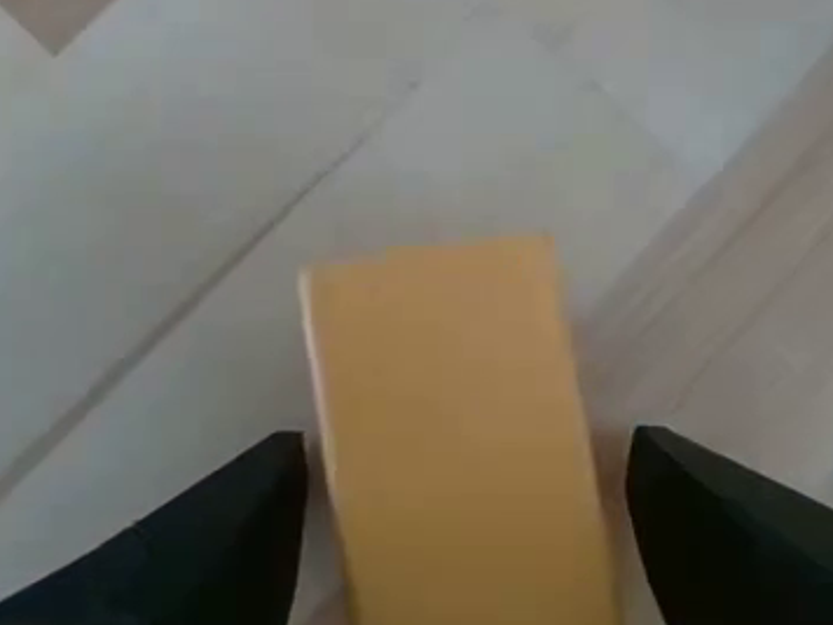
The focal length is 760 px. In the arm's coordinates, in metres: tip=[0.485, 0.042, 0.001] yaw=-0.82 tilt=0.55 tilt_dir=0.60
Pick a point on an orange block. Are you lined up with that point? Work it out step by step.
Orange block: at (445, 448)
Going straight down, the gripper lands at: (467, 465)
Error right in the picture: about -0.006 m
Error up in the picture: about 0.002 m
Picture right, in the arm's axes = (cos(yaw), sin(yaw)) = (cos(-0.82), sin(-0.82)) = (0.682, -0.731)
Picture up, in the arm's axes = (-sin(yaw), cos(yaw)) = (0.731, 0.682)
Move = error right * picture right + error up * picture up = -0.006 * (0.682, -0.731) + 0.002 * (0.731, 0.682) = (-0.003, 0.006) m
New position = tip + move = (0.485, 0.042) + (-0.003, 0.006) = (0.482, 0.048) m
Length of the move = sqrt((-0.003)^2 + 0.006^2) = 0.007 m
Lined up (within 0.02 m)? 0.007 < 0.02, so yes
